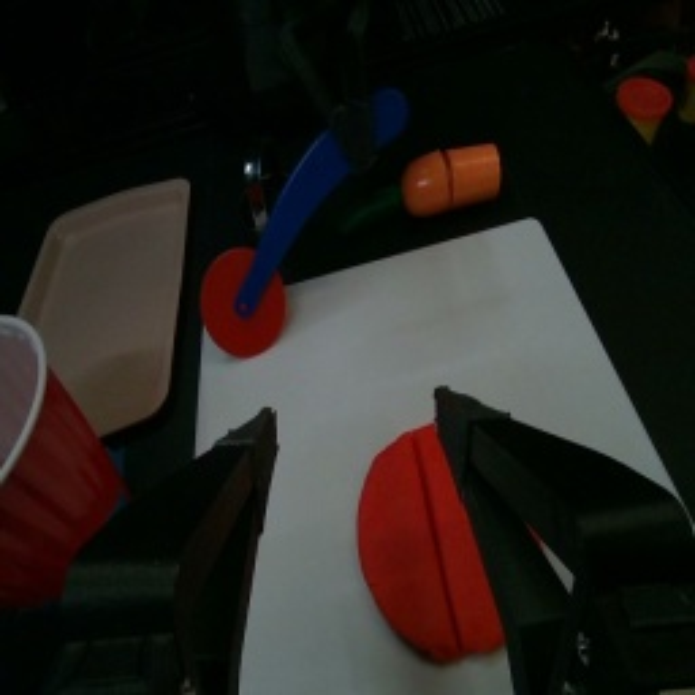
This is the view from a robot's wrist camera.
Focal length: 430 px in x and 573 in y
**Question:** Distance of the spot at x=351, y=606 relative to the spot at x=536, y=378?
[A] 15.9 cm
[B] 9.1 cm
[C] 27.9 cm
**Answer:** [A] 15.9 cm

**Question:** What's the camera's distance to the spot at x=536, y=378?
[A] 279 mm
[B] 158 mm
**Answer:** [A] 279 mm

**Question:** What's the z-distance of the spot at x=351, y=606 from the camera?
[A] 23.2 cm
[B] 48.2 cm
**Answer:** [A] 23.2 cm

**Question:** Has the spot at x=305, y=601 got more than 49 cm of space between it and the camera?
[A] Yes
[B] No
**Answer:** [B] No

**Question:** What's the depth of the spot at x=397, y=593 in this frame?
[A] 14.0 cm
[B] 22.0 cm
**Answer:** [B] 22.0 cm

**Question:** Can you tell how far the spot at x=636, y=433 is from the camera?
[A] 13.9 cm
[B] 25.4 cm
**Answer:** [B] 25.4 cm

